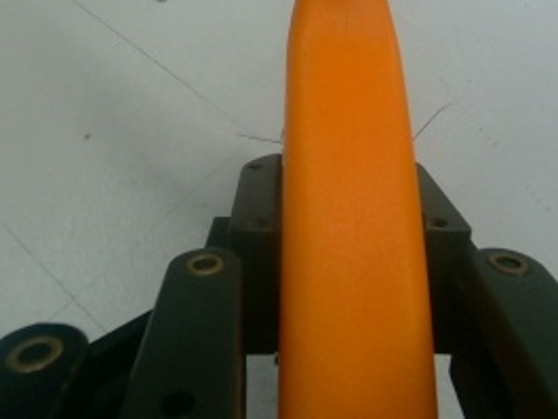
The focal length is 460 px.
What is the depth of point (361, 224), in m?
0.075
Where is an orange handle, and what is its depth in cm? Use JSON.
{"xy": [354, 323], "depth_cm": 6.8}
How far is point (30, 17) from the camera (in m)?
0.220
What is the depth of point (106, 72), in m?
0.208
